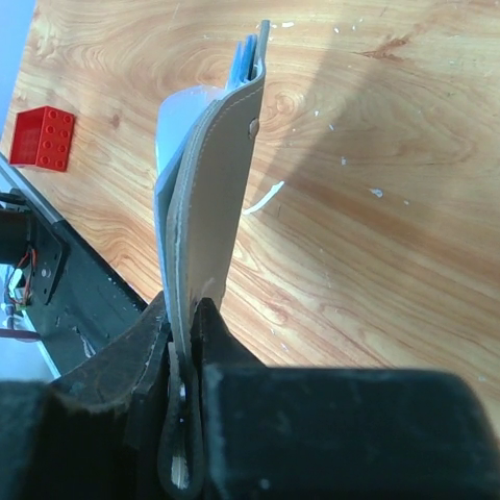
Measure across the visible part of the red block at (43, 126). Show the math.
True size ≈ 6.3 cm
Opposite edges: (38, 165), (47, 106)
Apparent size = √((47 - 38)² + (165 - 106)²) = 60 px
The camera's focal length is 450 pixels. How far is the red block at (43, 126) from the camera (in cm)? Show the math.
Distance = focal length × true size / apparent size = 450 × 6.3 / 60 = 47.2 cm
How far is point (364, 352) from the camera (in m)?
0.208
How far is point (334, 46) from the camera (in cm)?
24.0
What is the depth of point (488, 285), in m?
0.173
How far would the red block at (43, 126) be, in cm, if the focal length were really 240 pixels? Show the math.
Distance = focal length × true size / apparent size = 240 × 6.3 / 60 = 25.2 cm
